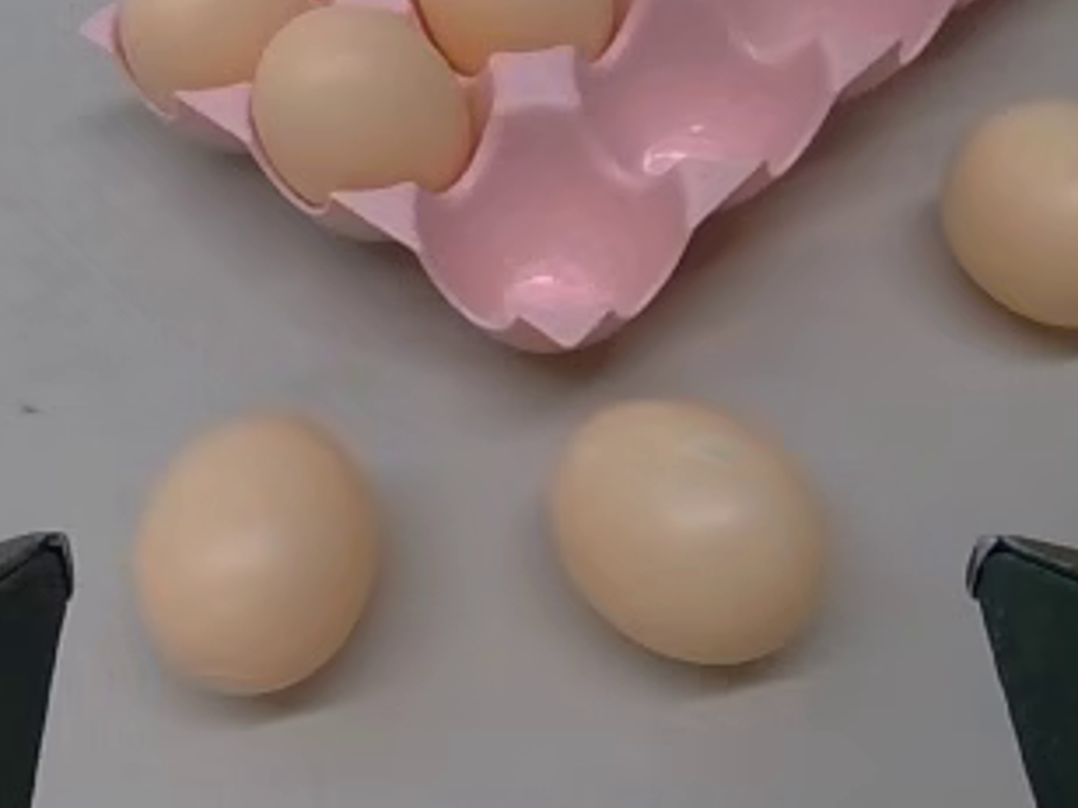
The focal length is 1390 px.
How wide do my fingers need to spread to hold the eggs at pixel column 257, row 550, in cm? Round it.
4
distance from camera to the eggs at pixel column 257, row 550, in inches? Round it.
8
